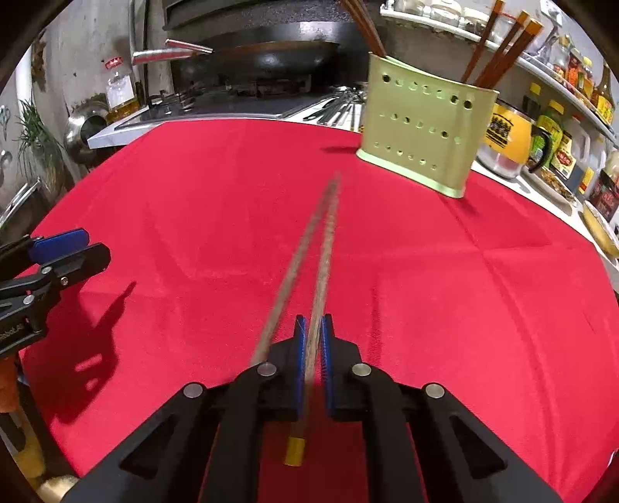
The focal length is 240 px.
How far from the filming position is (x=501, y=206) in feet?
0.760

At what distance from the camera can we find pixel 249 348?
12.4 cm

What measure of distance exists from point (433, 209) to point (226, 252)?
0.194 metres

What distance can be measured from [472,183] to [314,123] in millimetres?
279

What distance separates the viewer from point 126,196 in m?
0.220

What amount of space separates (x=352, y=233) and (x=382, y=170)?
4.84 inches

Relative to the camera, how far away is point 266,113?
1.241 ft

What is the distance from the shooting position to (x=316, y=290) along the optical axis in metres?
0.149

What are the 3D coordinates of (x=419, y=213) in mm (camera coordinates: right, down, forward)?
(101, -48, 205)

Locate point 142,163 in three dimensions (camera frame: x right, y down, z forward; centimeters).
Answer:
(-26.3, -15.7, 27.7)

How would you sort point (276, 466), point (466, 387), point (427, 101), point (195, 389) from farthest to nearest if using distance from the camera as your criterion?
1. point (427, 101)
2. point (466, 387)
3. point (276, 466)
4. point (195, 389)

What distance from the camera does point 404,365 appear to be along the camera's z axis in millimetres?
119

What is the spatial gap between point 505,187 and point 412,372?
1.128 ft

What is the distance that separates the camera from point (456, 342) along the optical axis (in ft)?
0.412

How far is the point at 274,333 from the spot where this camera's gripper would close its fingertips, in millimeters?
23

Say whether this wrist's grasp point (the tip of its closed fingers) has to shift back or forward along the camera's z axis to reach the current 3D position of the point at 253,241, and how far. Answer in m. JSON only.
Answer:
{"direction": "forward", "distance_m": 0.046}

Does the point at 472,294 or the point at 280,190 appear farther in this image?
the point at 280,190

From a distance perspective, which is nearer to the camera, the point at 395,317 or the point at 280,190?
the point at 395,317

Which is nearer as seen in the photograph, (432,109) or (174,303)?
(174,303)

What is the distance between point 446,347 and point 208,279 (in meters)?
0.161

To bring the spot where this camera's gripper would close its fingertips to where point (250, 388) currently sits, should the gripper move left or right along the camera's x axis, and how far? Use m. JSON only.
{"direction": "left", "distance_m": 0.020}

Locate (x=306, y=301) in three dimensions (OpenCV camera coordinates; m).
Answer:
(-0.004, 0.023, 0.144)

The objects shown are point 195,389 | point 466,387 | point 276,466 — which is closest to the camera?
point 195,389

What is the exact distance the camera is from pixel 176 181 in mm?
232

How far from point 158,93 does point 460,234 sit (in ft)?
4.607

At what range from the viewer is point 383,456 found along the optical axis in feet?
0.131

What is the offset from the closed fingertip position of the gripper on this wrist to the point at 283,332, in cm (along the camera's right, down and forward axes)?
(-1.7, 0.2, 0.1)
